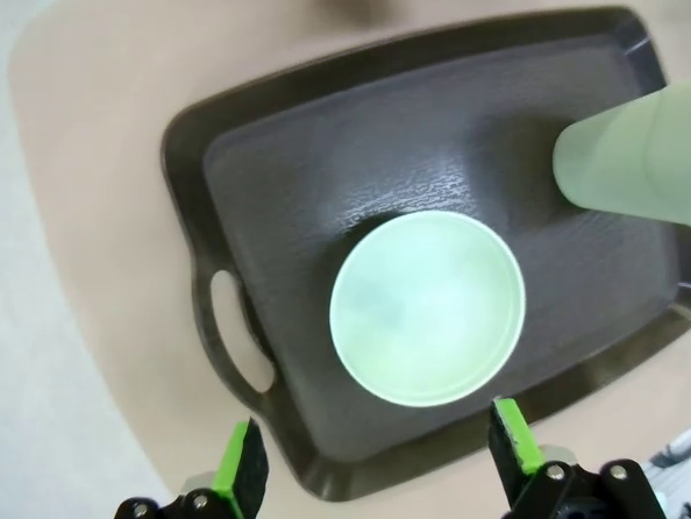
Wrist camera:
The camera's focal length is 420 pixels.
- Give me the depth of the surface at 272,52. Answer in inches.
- 10.1 in
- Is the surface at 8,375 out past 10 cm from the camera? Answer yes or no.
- yes
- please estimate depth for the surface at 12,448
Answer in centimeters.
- 25.0 cm
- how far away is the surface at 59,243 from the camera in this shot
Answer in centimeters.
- 24.4 cm
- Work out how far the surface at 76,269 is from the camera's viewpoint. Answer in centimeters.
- 24.8 cm
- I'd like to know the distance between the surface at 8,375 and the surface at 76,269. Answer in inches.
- 4.5 in
